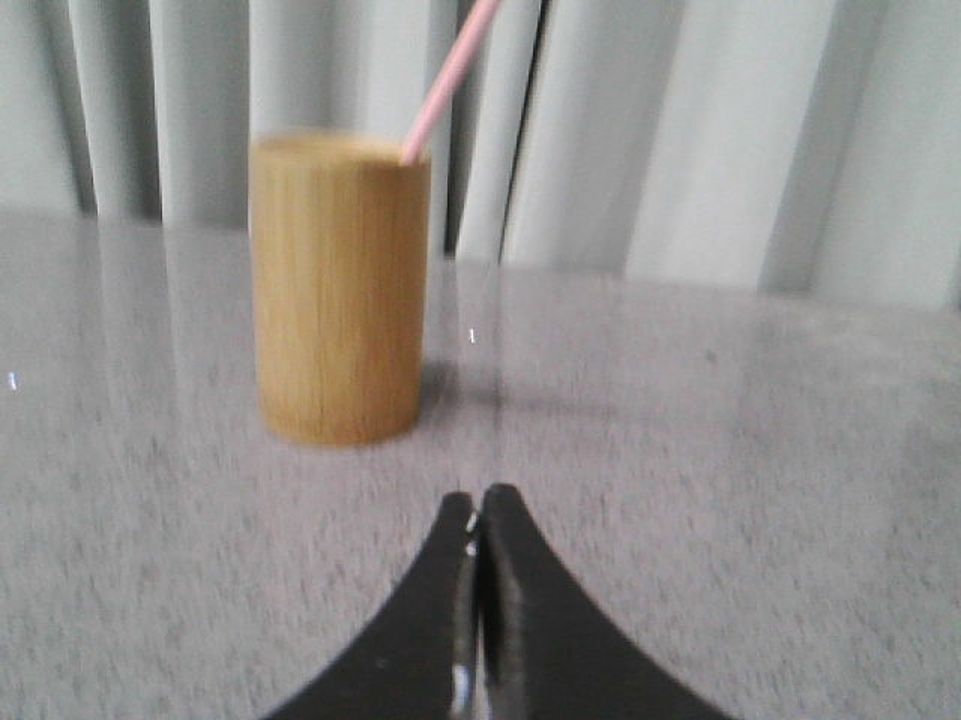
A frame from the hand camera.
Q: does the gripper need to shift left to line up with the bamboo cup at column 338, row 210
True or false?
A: True
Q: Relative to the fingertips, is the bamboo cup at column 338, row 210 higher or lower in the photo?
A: Higher
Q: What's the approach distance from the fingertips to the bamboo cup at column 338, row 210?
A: 20.4 cm
